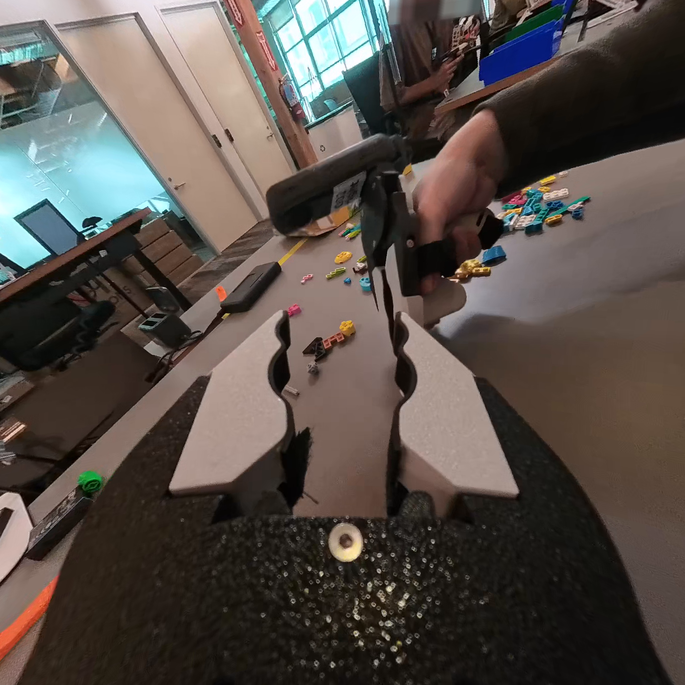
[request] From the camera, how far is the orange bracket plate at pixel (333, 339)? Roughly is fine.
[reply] I'd estimate 32 centimeters.
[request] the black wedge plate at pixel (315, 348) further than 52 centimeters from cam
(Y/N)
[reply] N
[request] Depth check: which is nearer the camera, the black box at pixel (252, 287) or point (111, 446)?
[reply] The nearer one is point (111, 446).
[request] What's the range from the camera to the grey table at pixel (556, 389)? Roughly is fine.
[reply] That's 19 centimeters.
